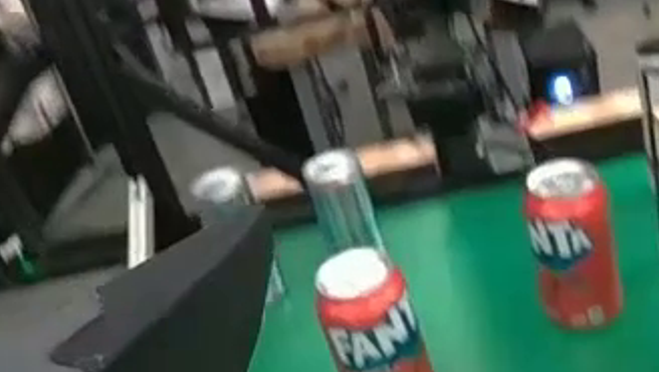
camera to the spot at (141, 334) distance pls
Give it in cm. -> approximately 6.9 cm
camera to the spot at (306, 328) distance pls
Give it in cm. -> approximately 53.1 cm
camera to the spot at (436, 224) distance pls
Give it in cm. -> approximately 58.4 cm
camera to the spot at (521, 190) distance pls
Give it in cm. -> approximately 58.2 cm
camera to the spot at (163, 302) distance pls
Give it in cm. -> approximately 7.6 cm
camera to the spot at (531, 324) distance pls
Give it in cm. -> approximately 45.4 cm
